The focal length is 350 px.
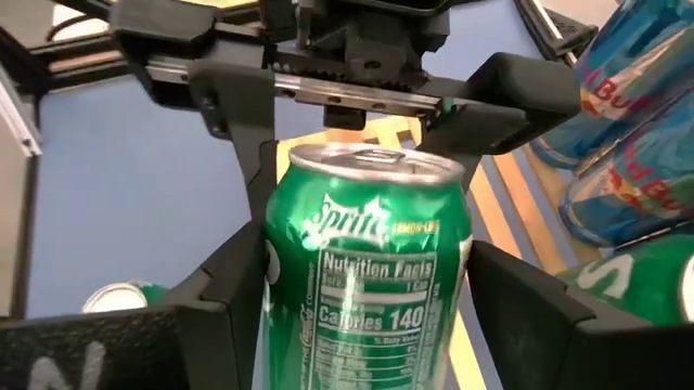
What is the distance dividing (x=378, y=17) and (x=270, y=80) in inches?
2.05

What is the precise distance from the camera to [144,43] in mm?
139

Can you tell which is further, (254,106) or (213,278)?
(254,106)

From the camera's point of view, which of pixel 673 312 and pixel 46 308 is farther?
pixel 46 308

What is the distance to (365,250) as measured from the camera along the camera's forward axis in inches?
3.14

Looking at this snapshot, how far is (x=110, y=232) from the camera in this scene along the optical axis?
413 mm

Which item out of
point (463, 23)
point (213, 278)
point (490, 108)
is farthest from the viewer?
point (463, 23)

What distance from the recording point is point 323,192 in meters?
0.085

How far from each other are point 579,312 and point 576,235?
0.205 meters

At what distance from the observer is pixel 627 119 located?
196 millimetres

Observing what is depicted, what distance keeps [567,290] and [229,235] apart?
0.385 metres

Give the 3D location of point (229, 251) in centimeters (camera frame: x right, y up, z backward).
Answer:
(-3.0, -1.4, -8.6)

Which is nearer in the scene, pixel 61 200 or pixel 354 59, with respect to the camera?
pixel 354 59

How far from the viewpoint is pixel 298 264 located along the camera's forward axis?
85mm

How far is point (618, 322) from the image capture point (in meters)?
0.062

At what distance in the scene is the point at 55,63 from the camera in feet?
1.659

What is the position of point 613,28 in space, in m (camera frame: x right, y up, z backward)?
(0.135, 0.086, -0.178)

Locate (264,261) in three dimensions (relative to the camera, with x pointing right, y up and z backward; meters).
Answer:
(-0.024, -0.018, -0.096)

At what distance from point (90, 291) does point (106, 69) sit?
1.044ft

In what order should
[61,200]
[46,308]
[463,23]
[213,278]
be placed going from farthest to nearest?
[463,23], [61,200], [46,308], [213,278]

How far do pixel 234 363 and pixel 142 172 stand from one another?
452mm

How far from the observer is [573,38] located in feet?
1.631

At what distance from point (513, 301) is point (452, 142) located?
0.094 m
